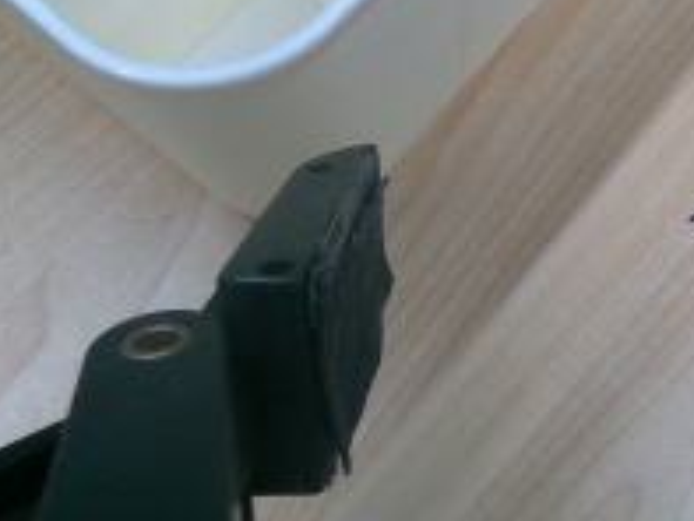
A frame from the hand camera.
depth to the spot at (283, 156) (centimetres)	14.1
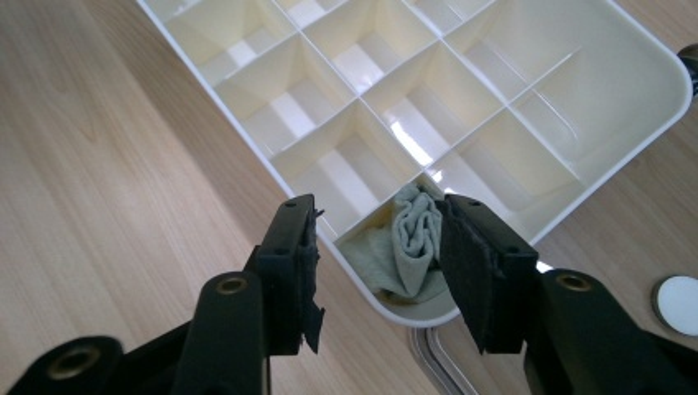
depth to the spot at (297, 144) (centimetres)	20.2
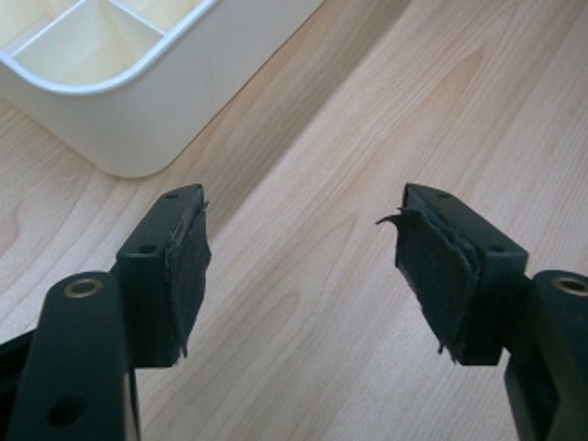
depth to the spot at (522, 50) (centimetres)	25.4
